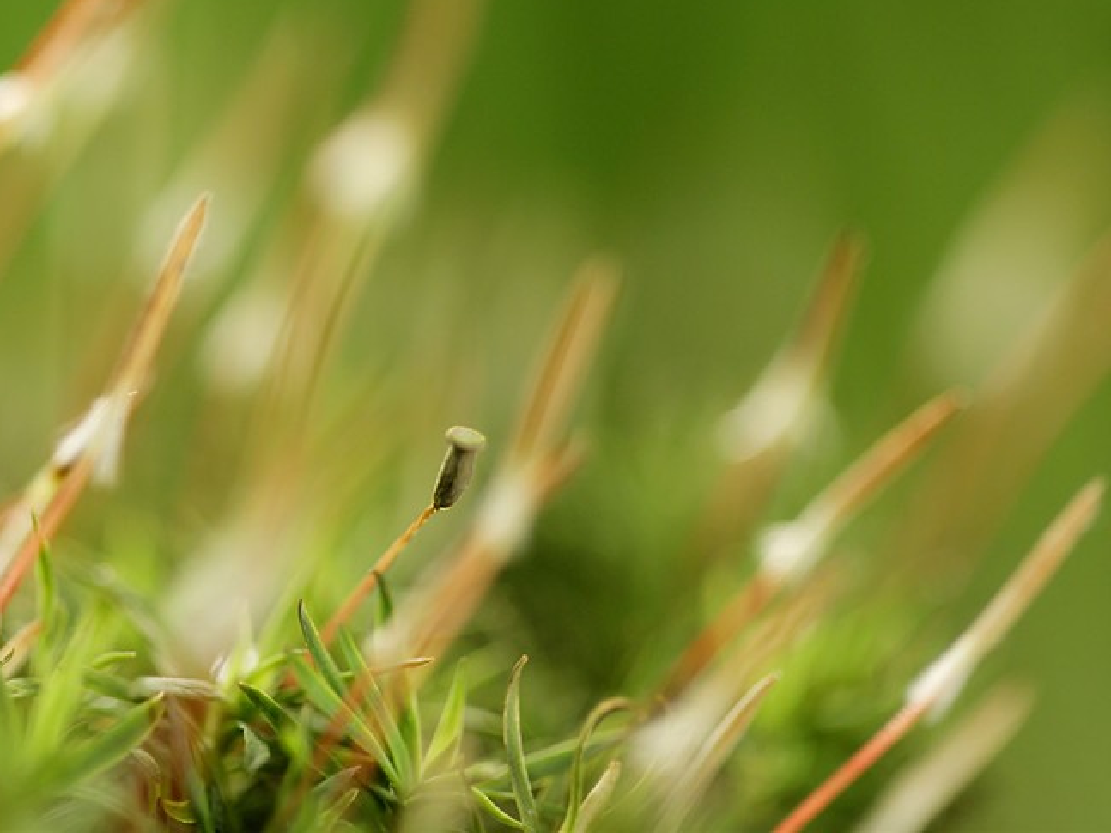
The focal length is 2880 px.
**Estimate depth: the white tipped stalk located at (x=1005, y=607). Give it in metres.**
0.128

